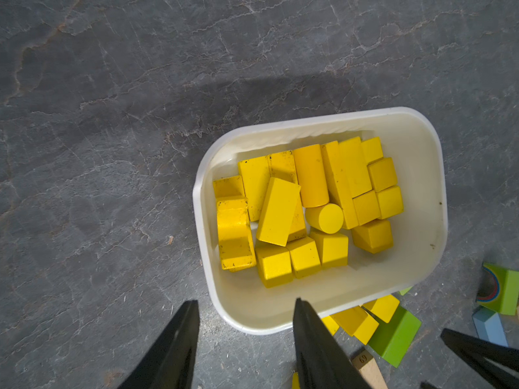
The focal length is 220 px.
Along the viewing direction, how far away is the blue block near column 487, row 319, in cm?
31.2 centimetres from the camera.
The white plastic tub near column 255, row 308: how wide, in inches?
That'd be about 6.4 inches.
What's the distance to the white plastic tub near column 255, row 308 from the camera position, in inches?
The depth is 8.0 inches.
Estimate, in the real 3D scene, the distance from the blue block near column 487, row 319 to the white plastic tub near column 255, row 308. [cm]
approx 36.1 centimetres
